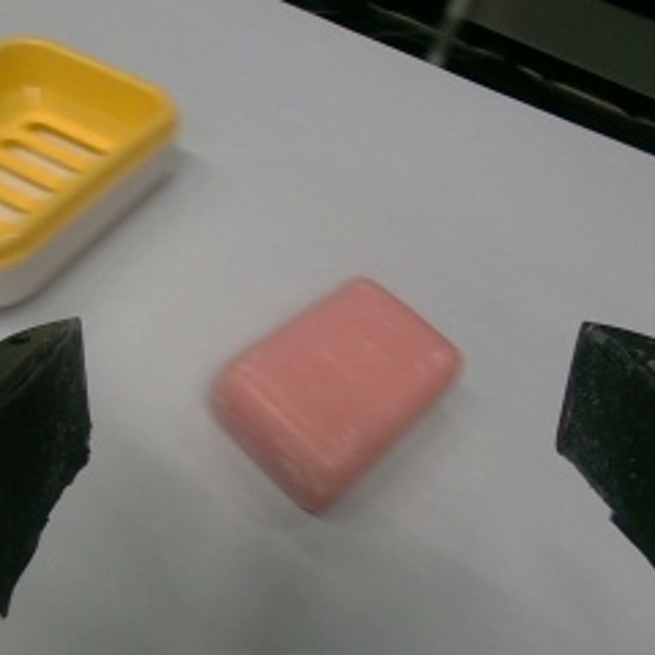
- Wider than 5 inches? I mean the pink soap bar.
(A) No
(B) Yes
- A
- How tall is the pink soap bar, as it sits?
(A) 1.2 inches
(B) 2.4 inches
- A
